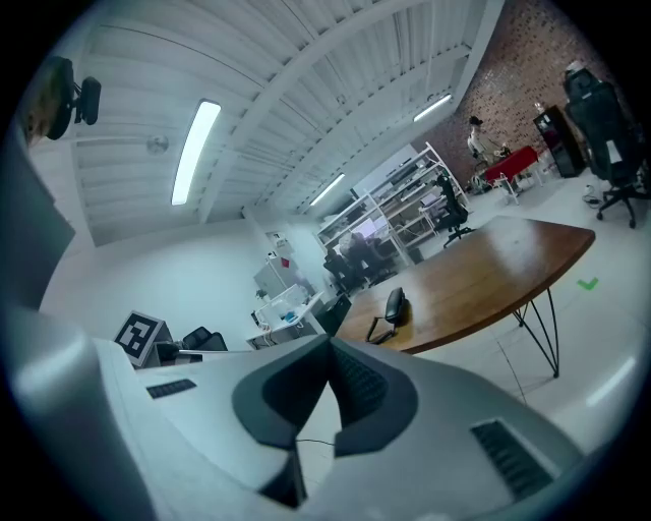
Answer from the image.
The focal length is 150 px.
which is nearer, pixel column 404, row 194 or pixel column 227, row 331
Reply in plain English.
Answer: Out of pixel column 404, row 194 and pixel column 227, row 331, closest to the camera is pixel column 227, row 331.
What's the depth of pixel column 318, row 252 in this frame? Reply in plain English.
Answer: From the lens, pixel column 318, row 252 is about 3.78 m away.
Could you estimate how far pixel column 203, row 308 is from the camera? Reply in plain English.
Answer: In this image, the depth of pixel column 203, row 308 is roughly 1.51 m.
Depth reading at pixel column 436, row 143? Reply in plain English.
Answer: Pixel column 436, row 143 lies at roughly 3.81 m from the camera.
How long would a straight line from pixel column 436, row 143 to pixel column 203, row 308 be? Reply in plain English.
Answer: Going straight from pixel column 436, row 143 to pixel column 203, row 308 covers 7.24 m.
Let me check the distance from pixel column 318, row 252 to pixel column 227, row 331. Reply in plain English.
Answer: The 3D distance between pixel column 318, row 252 and pixel column 227, row 331 comes to 2.63 m.
dist pixel column 404, row 194 to pixel column 423, row 228? Reply in plain English.
Answer: Measured point to point, pixel column 404, row 194 and pixel column 423, row 228 are 0.87 m apart.
